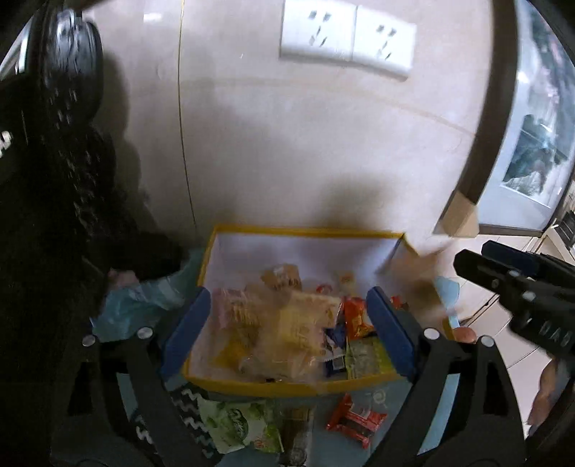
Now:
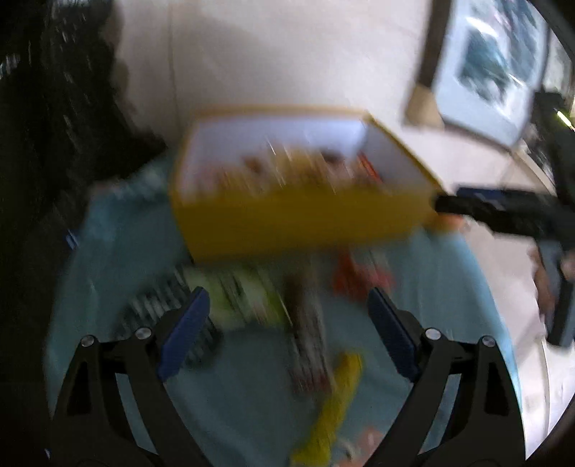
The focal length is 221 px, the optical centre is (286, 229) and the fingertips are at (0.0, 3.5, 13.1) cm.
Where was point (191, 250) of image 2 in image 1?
[205, 388]
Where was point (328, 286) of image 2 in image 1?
[324, 424]
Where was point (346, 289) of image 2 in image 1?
[341, 427]
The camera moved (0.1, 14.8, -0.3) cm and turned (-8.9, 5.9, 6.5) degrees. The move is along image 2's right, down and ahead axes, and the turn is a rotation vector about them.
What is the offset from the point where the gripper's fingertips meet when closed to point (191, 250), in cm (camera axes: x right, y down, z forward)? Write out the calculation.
In image 1: (205, 388)
Lens distortion: too large to triangulate
Depth ~ 22.1 cm
Right of the camera ~ -10.2 cm
Down from the camera ~ 2.3 cm
Offset = (right, down, depth) - fingertips = (-10.2, 2.3, 22.1) - (0.0, 3.5, 13.1) = (-10.2, -1.2, 9.0) cm
Between the fingers? no
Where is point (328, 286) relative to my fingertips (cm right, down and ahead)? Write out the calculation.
In image 1: (324, 424)
Lens distortion: too large to triangulate
Depth ~ 26.1 cm
Right of the camera ~ 5.1 cm
Down from the camera ~ 7.0 cm
Offset = (right, down, depth) - fingertips = (5.1, 7.0, 26.1) - (0.0, 3.5, 13.1) = (5.1, 3.5, 13.0) cm
Between the fingers? no
